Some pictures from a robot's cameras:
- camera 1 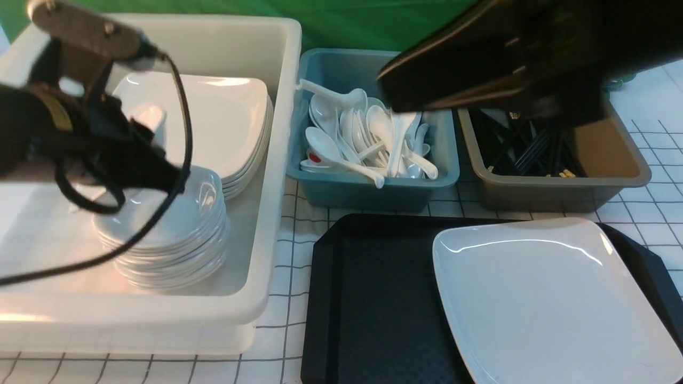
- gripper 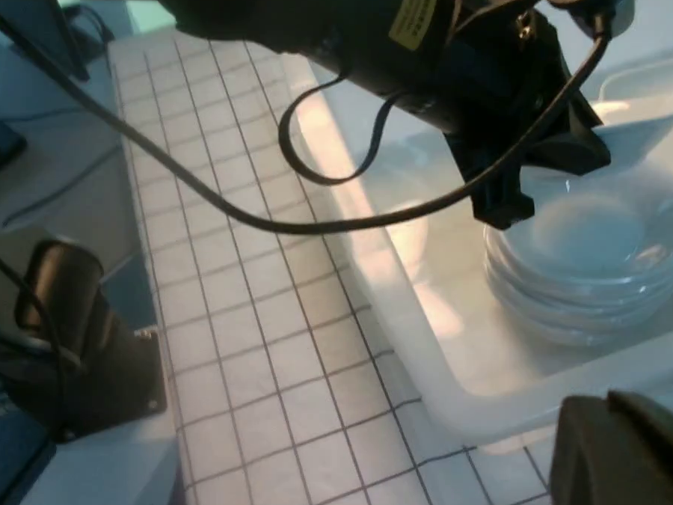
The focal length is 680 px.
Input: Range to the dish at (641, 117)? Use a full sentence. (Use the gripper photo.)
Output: In camera coordinates, the dish at (641, 117) has a depth of 35.3 cm.
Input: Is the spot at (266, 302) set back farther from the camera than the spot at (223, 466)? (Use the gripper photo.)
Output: Yes.
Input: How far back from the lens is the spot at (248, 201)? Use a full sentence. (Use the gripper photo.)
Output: The camera sees the spot at (248, 201) at a depth of 66.3 cm.
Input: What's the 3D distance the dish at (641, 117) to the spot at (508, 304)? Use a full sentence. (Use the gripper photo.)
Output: The real-world distance between the dish at (641, 117) and the spot at (508, 304) is approximately 17.2 cm.
